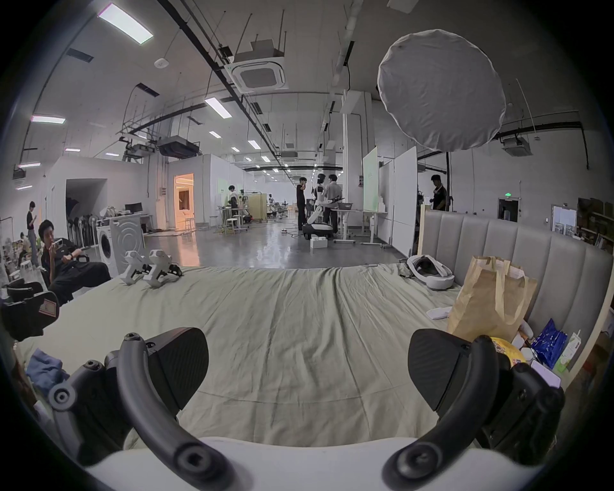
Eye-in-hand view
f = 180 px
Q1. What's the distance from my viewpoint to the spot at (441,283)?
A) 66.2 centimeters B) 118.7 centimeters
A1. A

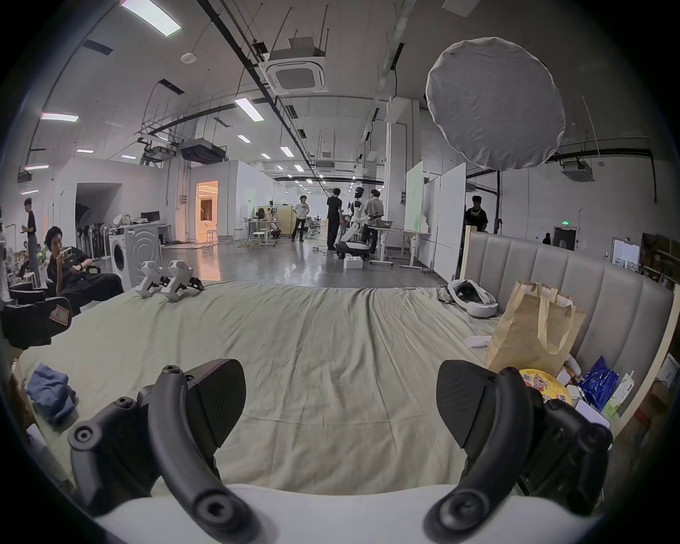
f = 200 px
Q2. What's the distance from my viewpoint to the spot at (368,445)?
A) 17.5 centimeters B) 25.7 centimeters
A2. B

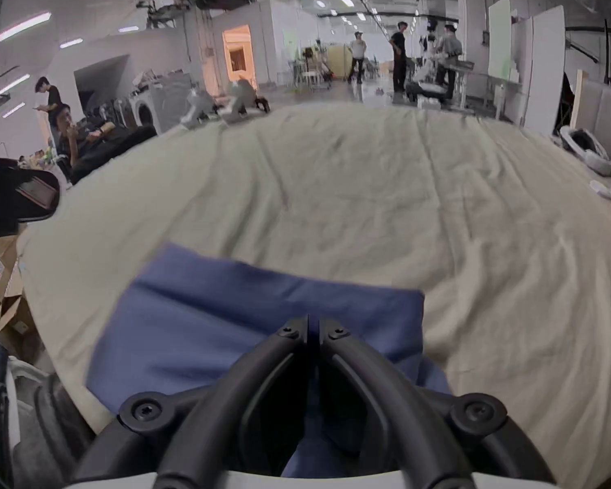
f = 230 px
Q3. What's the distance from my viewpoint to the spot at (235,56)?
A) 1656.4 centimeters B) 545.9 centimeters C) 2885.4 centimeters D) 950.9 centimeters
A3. B

